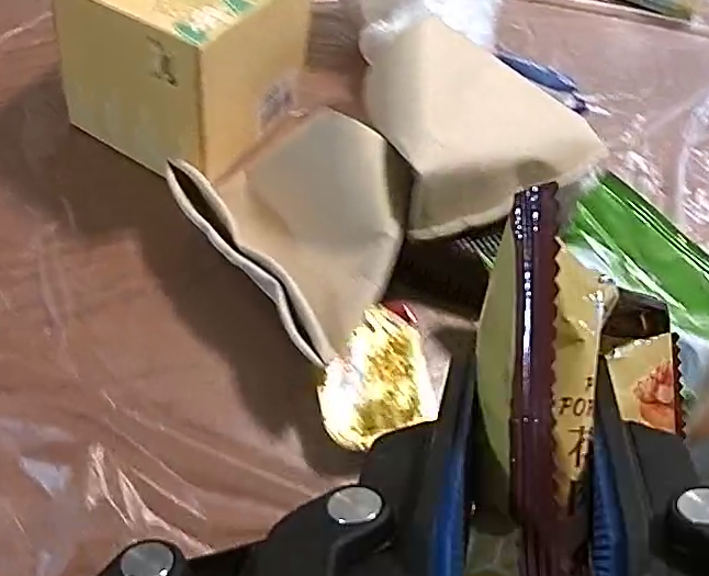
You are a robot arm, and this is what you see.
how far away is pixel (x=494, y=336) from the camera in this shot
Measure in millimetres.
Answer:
102mm.
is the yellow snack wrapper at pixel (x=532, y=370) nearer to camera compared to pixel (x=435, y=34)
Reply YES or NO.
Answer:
YES.
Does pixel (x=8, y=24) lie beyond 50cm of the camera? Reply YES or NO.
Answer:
NO.
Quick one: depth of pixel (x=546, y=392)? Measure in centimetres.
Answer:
9cm.
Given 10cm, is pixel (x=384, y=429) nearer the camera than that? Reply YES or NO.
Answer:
NO.
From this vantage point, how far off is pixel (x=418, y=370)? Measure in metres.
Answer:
0.22m.
